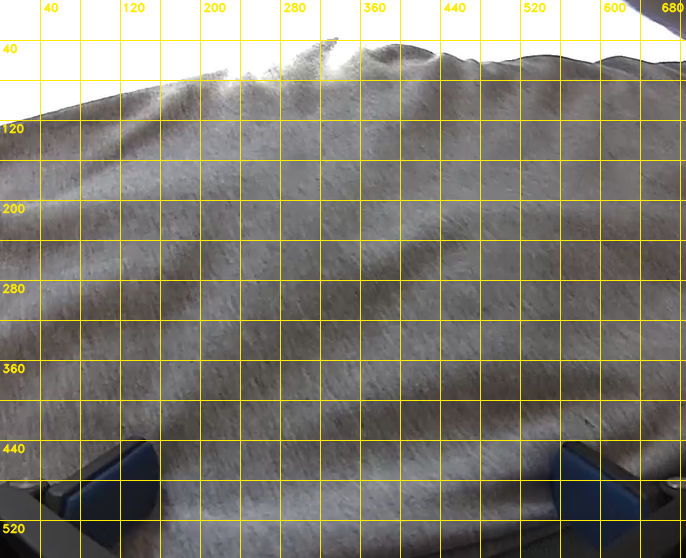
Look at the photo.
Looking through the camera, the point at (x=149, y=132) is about 0.255 m away.
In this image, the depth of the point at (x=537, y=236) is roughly 0.203 m.
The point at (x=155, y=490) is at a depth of 0.137 m.
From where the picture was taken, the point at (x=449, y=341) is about 0.173 m away.
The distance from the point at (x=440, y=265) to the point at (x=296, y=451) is 0.077 m.
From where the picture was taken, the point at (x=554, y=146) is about 0.262 m away.
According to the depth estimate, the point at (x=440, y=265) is 0.192 m from the camera.
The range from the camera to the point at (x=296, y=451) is 0.150 m.
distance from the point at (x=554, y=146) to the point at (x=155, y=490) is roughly 0.221 m
